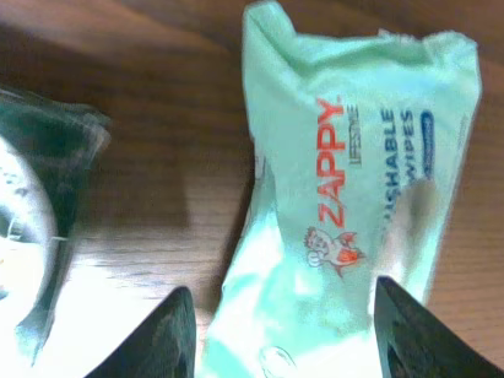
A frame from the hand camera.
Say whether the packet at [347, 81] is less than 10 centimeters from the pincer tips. yep
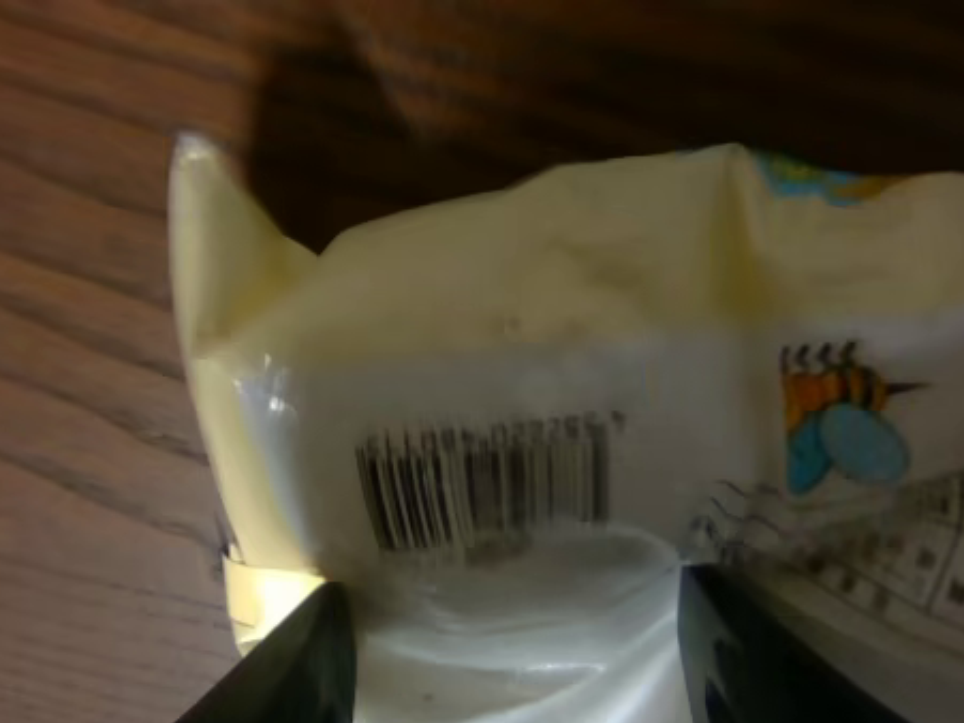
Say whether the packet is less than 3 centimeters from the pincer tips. nope
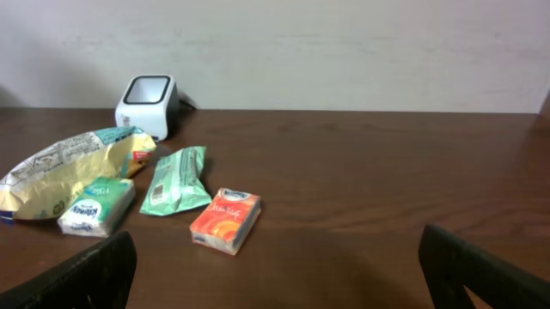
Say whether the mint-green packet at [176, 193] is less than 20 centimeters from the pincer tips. nope
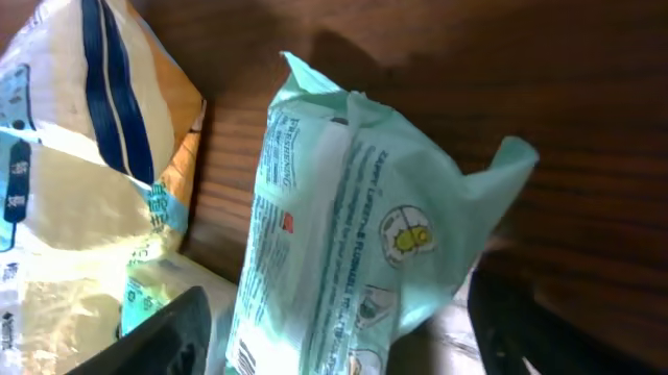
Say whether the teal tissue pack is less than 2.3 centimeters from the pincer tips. nope
